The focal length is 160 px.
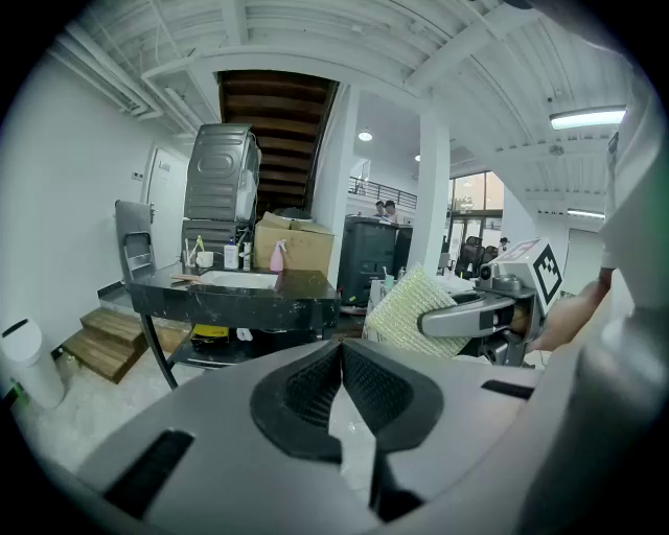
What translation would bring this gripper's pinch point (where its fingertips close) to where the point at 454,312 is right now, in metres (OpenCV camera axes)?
(0.109, -0.005, 0.021)

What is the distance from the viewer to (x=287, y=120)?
5.084 feet

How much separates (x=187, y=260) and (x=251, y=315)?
664 millimetres

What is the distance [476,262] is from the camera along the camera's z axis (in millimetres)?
2179

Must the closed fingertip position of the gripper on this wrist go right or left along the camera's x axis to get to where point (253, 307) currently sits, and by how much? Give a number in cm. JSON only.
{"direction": "left", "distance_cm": 33.9}

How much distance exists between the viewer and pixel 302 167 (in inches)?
85.87

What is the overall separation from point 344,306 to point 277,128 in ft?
7.531

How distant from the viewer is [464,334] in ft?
0.416

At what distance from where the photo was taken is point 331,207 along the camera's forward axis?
55.39 inches

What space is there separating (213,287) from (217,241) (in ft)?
2.496

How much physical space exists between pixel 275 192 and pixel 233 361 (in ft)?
8.884

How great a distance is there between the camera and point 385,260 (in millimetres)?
1652

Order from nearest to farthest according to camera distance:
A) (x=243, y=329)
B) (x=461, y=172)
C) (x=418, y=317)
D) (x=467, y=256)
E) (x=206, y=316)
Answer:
1. (x=418, y=317)
2. (x=206, y=316)
3. (x=243, y=329)
4. (x=467, y=256)
5. (x=461, y=172)

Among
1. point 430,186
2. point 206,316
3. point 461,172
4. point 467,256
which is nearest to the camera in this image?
point 206,316

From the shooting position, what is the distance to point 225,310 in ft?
1.825

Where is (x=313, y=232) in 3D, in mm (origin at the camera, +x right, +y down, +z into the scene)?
(-152, -217, 1052)

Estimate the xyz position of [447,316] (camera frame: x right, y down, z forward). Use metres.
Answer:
(0.111, 0.051, 0.133)

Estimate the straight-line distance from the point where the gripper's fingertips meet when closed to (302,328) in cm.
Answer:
61.3

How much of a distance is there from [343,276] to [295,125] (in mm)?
1990

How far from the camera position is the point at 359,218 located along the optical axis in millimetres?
1486

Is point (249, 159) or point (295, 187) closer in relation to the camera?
point (249, 159)

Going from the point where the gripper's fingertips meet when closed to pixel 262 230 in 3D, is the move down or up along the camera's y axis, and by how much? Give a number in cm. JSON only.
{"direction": "up", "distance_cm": 27.7}

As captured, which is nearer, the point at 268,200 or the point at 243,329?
the point at 243,329

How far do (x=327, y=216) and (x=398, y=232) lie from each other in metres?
0.812

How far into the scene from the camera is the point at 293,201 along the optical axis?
9.429 ft

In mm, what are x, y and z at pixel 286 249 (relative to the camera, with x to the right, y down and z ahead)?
(-329, -103, 1043)
